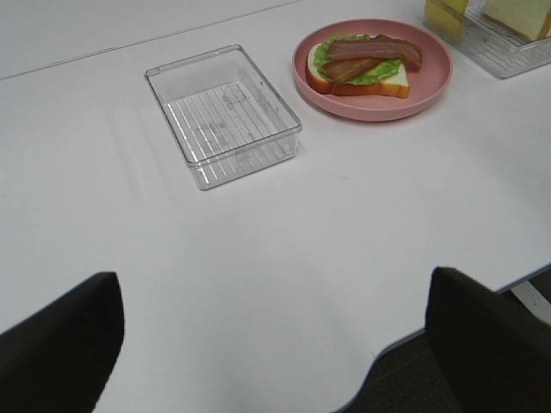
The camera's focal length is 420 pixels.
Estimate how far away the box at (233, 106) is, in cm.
51.5
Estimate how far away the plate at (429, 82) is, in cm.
54.5
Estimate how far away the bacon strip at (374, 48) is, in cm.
57.7
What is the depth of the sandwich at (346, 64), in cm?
57.8
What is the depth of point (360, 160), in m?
0.49
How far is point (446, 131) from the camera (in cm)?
51.9
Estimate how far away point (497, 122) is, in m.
0.52
